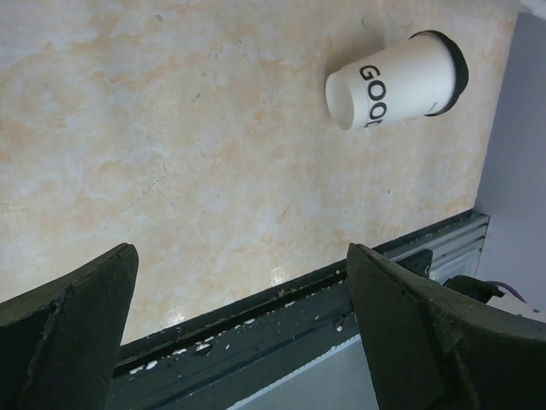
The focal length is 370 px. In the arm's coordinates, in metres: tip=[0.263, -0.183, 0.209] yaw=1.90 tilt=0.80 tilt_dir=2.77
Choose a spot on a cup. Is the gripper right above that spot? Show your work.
Cup: at (406, 83)
Where the gripper would land: (108, 171)
Gap right in the picture ≈ 0.273 m
Gap up in the picture ≈ 0.074 m
Picture right, in the arm's axes = (cos(yaw), sin(yaw)) = (cos(1.90), sin(1.90)) = (-0.323, 0.946)
Picture up, in the arm's axes = (-sin(yaw), cos(yaw)) = (-0.946, -0.323)
Move = gap right × picture right + gap up × picture up = 0.273 × (-0.323, 0.946) + 0.074 × (-0.946, -0.323) = (-0.158, 0.234) m
New position = tip + move = (0.263, -0.183) + (-0.158, 0.234) = (0.105, 0.051) m
Distance to move = √((-0.158)² + 0.234²) = 0.282 m
Lined up (within 0.02 m)? 0.282 ≥ 0.02, so no
